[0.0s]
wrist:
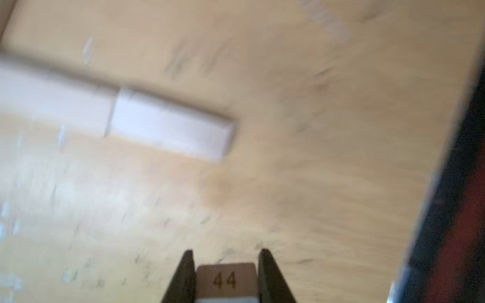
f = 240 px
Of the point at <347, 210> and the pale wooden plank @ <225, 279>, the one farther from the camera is the point at <347, 210>.
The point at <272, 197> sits 21.8 centimeters from the camera.
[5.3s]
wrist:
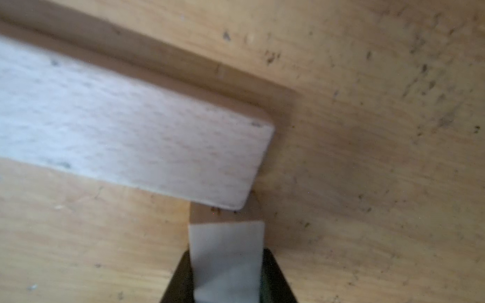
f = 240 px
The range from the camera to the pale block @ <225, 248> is 7.8 centimeters.
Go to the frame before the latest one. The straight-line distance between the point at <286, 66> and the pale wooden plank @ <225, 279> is 16.3 centimeters.
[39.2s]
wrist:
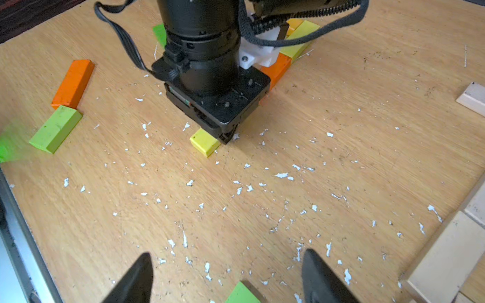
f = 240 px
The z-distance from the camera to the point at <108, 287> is 22.6 centimeters.
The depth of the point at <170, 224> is 25.3 centimeters.
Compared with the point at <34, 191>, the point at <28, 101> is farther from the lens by 6.1 centimeters.
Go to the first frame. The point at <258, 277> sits 8.0 centimeters from the camera.
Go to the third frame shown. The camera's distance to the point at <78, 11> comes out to 43.2 centimeters.
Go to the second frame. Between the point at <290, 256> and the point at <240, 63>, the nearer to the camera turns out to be the point at <240, 63>.
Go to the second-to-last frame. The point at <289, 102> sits 7.6 centimeters from the camera.
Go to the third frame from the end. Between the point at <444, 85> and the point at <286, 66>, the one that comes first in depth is the point at <286, 66>.
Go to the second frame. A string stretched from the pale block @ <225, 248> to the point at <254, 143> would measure 3.5 centimeters.
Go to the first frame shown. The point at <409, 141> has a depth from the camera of 24.0 centimeters.
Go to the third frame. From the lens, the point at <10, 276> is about 22.5 centimeters away.
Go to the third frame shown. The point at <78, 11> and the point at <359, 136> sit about 55.8 centimeters from each other.
